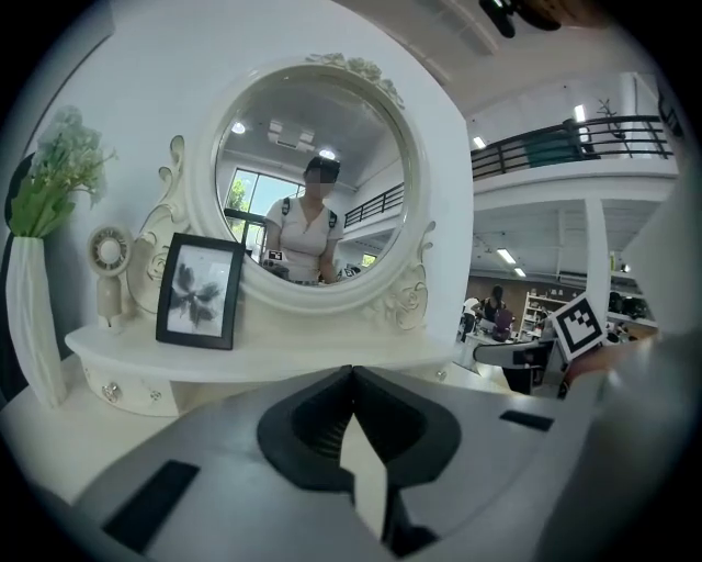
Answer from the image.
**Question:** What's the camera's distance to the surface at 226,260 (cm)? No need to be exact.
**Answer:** Looks like 21 centimeters.

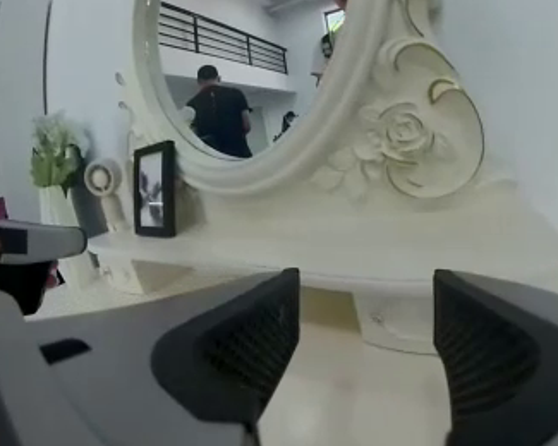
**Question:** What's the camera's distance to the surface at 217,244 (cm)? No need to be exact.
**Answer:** Looks like 38 centimeters.

